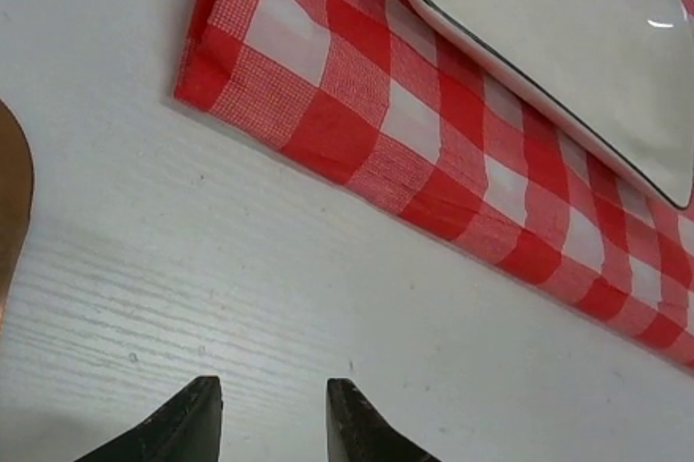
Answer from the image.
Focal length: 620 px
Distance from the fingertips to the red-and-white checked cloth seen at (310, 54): 5.3 inches.
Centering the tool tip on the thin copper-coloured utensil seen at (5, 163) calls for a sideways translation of 3.2 inches left.
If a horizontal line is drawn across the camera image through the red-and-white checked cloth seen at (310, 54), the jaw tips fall below it.
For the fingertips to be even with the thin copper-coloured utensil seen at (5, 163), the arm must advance 2.7 inches.
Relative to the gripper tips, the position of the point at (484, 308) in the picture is higher.
